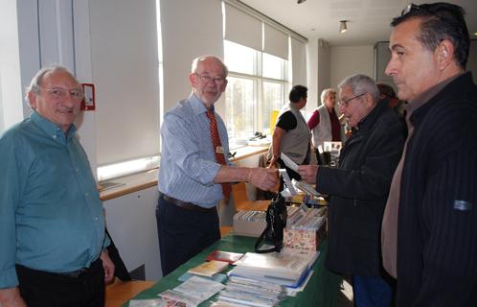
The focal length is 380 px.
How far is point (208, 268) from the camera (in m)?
1.73
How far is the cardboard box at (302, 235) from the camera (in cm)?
202.7
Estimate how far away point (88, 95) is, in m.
2.51
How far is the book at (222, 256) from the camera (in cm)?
189.8
